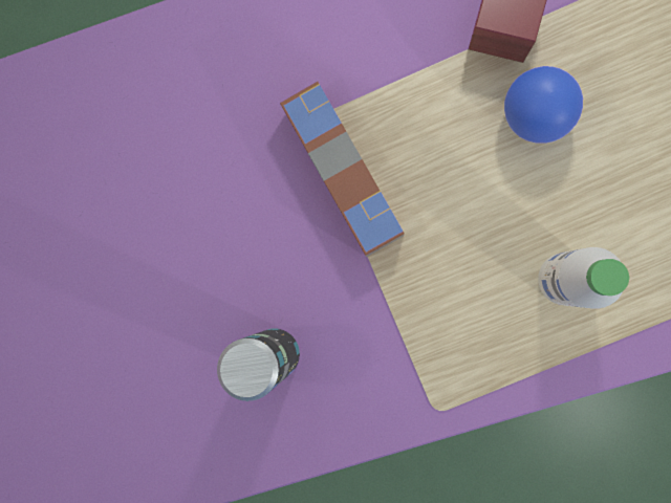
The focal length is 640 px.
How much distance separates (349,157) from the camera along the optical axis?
2.078 feet

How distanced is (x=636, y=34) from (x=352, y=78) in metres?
0.295

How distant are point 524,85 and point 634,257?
209mm

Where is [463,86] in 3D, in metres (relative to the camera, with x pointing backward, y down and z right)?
(-0.666, -0.173, 0.134)

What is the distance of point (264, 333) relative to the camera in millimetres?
597

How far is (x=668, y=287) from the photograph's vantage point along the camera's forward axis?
63.7cm

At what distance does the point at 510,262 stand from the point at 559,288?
0.085 metres

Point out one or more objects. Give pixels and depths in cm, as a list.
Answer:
- ball (543, 104): 58.6 cm
- can (257, 364): 53.6 cm
- bottle (583, 278): 53.3 cm
- box (342, 169): 63.3 cm

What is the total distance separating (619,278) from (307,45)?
1.296ft

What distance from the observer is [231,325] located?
67.6 centimetres

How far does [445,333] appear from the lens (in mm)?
654

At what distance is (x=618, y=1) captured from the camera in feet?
2.153

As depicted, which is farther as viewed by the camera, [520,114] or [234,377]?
[520,114]

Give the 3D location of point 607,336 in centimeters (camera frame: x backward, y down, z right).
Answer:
(-63.9, 8.6, 27.4)

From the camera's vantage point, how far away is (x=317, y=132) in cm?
63.8

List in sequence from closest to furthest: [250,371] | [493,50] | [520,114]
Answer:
[250,371]
[520,114]
[493,50]

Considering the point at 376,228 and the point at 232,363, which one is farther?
the point at 376,228

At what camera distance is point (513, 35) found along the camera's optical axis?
0.605m
